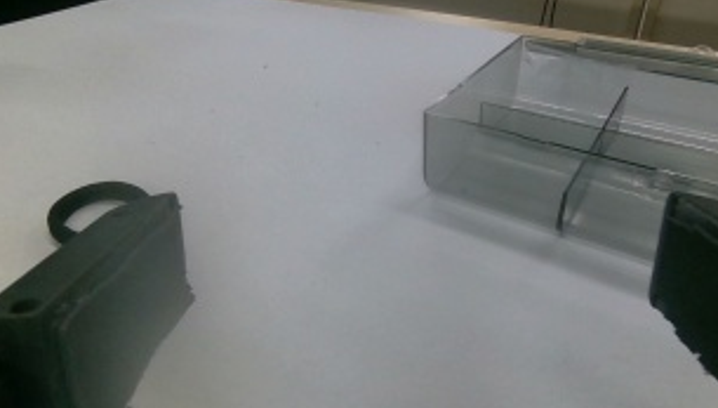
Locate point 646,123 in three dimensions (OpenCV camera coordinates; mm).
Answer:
(155, -43, 270)

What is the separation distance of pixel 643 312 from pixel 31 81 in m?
0.414

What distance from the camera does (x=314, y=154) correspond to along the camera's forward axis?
0.272 m

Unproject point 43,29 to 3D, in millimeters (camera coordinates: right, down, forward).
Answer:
(-304, -168, 489)

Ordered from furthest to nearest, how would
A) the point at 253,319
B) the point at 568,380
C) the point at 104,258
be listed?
the point at 253,319 > the point at 568,380 > the point at 104,258

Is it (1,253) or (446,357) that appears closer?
(446,357)

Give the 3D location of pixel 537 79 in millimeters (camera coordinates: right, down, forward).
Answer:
(104, -73, 292)

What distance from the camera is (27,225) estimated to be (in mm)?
230

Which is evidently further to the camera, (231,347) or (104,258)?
(231,347)

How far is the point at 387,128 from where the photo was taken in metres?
0.293

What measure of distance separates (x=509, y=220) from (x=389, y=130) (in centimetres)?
9.9

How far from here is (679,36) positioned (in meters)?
1.246

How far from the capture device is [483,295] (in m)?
0.184

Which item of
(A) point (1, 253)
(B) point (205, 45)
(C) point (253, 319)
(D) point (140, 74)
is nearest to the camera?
(C) point (253, 319)

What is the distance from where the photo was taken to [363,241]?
21.1cm

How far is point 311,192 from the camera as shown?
0.797ft

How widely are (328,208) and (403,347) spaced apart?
0.083 meters

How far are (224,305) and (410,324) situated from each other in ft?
0.218

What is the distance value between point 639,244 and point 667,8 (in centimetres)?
133.8

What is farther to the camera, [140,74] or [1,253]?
[140,74]

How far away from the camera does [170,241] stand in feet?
0.282

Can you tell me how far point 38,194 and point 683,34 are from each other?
1.447 meters

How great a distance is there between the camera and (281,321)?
0.179 m
